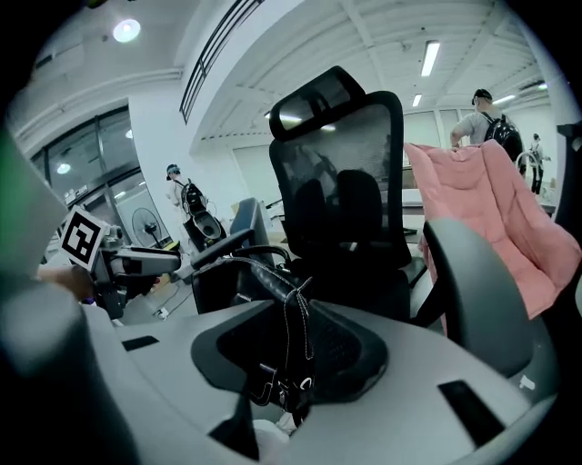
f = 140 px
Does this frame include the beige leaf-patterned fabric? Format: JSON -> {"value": false}
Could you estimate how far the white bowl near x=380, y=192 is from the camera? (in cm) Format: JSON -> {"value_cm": null}
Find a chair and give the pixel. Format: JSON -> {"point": [346, 200]}
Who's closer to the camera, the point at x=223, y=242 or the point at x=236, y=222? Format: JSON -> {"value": "point at x=223, y=242"}
